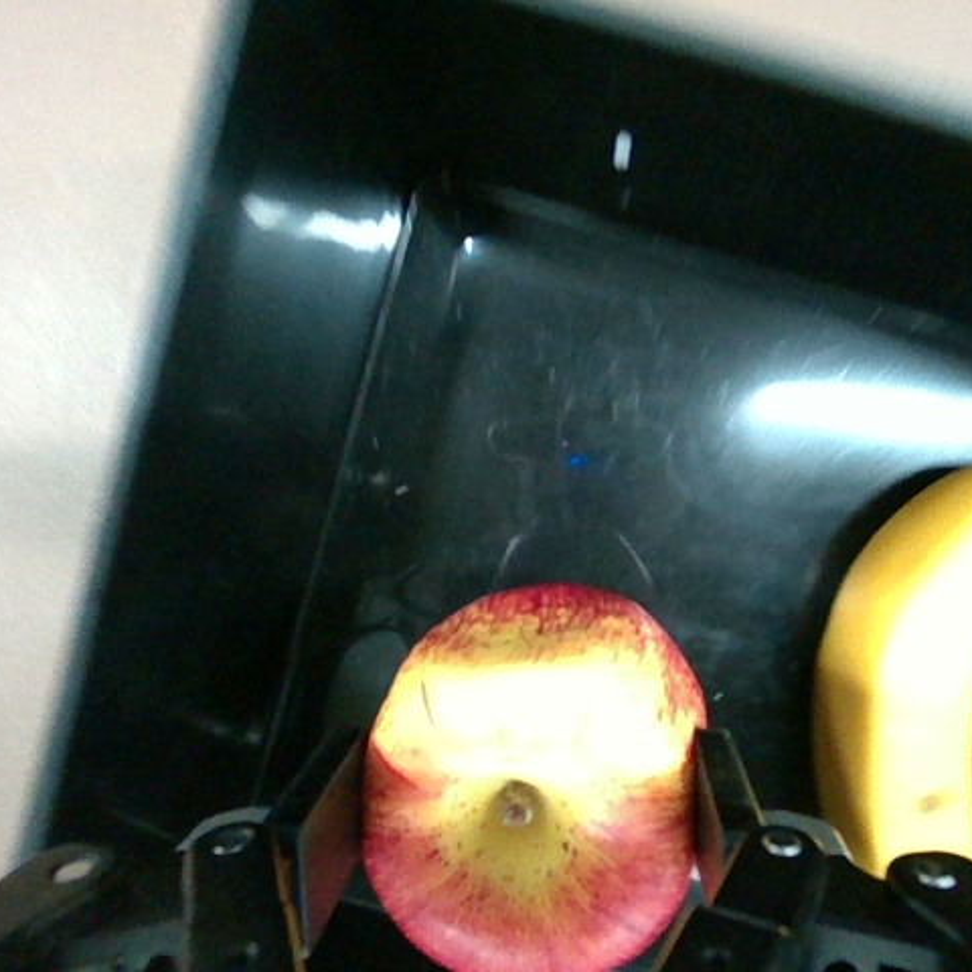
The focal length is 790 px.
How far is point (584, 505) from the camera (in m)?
0.23
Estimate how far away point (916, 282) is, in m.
0.21
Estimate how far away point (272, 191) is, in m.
0.15
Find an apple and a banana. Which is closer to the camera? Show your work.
Apple: at (527, 764), depth ≈ 13.2 cm
Banana: at (932, 596), depth ≈ 19.7 cm
Comparison: 13.2 < 19.7
Closer to the camera: apple
